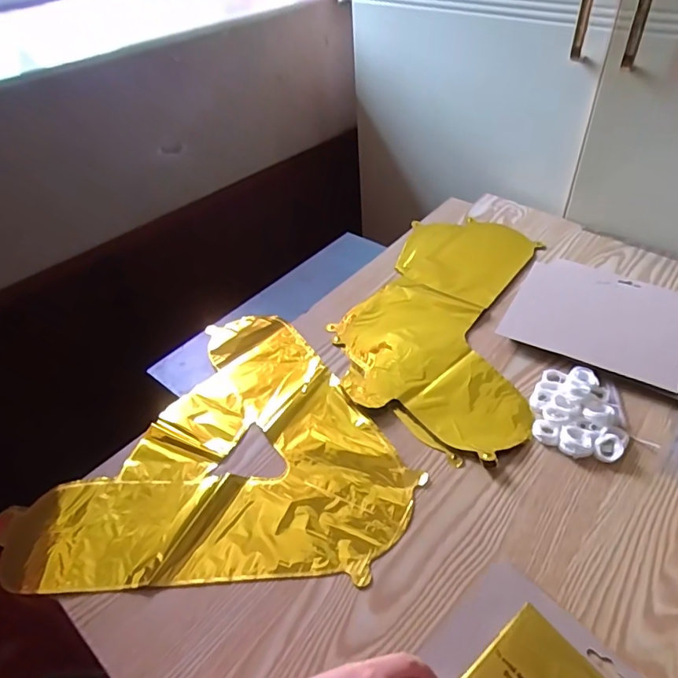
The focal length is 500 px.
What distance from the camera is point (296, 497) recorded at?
0.469m

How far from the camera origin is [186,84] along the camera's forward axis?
0.906m

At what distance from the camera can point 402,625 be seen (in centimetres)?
38.7

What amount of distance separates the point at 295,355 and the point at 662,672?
0.439 metres

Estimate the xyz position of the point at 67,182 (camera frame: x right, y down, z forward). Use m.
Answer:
(-0.430, -0.248, 0.788)

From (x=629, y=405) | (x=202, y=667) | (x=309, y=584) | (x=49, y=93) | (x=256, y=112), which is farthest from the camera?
(x=256, y=112)

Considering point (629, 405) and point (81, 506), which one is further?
point (629, 405)

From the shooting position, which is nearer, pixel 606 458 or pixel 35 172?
pixel 606 458

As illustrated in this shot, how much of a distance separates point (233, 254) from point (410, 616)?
1.000 metres

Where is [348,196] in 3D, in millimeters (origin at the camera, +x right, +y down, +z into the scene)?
(28, -405, 1412)

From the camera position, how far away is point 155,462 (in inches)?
20.27

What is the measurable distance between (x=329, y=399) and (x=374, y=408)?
0.166 feet

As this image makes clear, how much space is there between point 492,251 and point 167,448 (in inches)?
20.41

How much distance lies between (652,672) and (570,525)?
0.113m

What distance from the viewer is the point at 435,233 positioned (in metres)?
0.779

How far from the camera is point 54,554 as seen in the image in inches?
17.47

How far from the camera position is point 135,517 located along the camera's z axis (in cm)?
47.1

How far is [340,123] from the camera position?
1.247m

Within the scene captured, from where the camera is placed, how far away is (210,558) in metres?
0.431

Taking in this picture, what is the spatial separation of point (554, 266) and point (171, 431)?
0.549 meters

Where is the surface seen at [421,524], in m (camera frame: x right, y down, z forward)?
(0.074, 0.166, 0.446)

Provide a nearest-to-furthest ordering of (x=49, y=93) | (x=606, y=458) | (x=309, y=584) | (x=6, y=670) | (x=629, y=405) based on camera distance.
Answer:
1. (x=309, y=584)
2. (x=606, y=458)
3. (x=629, y=405)
4. (x=49, y=93)
5. (x=6, y=670)

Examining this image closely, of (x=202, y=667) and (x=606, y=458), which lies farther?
(x=606, y=458)
